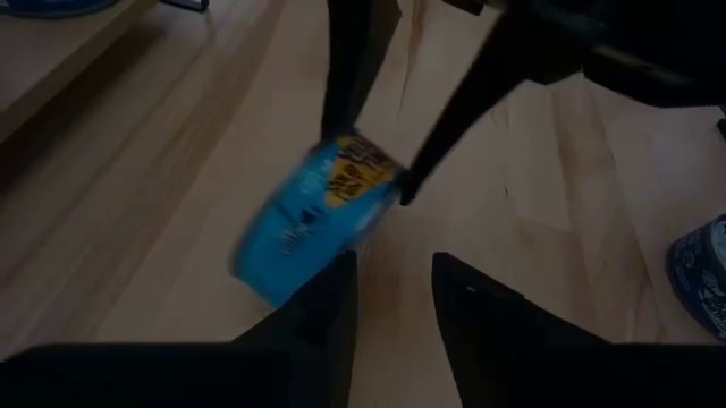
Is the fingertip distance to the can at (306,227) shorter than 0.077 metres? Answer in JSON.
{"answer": true}

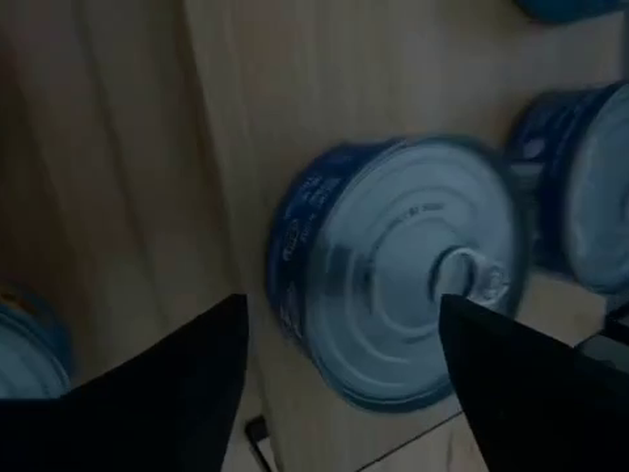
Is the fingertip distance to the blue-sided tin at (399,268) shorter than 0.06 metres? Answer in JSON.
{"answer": true}

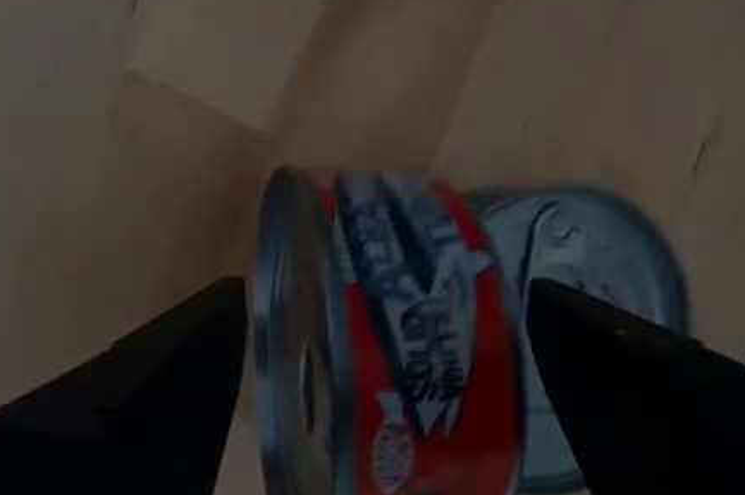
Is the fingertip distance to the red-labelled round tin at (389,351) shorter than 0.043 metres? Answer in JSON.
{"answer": true}

